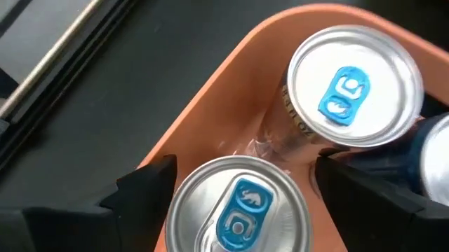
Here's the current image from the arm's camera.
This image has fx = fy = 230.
**For a straight-on approach to the soda can near (346, 104), what lateral and vertical repositioning does the gripper need first?
A. right by 0.032 metres, down by 0.036 metres
B. left by 0.032 metres, up by 0.036 metres
C. right by 0.032 metres, up by 0.036 metres
D. left by 0.032 metres, down by 0.036 metres**
C

